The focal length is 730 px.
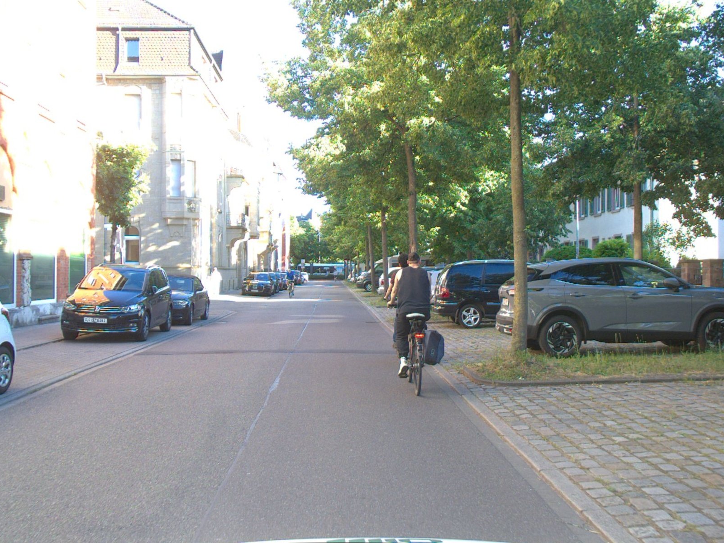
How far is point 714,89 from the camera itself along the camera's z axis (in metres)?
18.5

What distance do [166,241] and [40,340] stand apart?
85.3 ft

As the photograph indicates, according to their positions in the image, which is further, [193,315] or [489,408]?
[193,315]

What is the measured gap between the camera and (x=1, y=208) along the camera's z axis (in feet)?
56.9

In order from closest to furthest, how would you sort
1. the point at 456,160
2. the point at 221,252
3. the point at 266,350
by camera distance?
1. the point at 266,350
2. the point at 456,160
3. the point at 221,252

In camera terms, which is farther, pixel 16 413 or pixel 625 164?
pixel 625 164

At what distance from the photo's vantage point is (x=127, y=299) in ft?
52.1

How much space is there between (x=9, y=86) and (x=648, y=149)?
56.1ft

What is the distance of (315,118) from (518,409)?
59.4 feet

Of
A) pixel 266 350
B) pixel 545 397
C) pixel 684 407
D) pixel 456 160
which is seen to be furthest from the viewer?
pixel 456 160

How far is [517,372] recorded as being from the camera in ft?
32.7

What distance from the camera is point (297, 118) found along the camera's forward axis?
22.3 meters

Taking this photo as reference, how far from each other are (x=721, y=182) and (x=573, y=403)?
12.5 m

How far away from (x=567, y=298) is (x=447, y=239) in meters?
30.6

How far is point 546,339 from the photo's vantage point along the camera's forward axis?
12380mm

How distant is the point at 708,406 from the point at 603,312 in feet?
15.5

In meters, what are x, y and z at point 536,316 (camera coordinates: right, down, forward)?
(2.95, 0.73, 12.42)

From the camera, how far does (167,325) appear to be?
61.9 ft

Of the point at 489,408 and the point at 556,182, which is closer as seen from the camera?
the point at 489,408

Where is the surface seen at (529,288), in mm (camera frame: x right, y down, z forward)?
(2414, 236, 10599)

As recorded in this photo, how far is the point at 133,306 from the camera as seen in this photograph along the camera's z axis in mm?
15712

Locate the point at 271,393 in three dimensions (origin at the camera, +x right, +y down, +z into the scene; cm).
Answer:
(-110, 142, 890)

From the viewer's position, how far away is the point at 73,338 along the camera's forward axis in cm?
1610
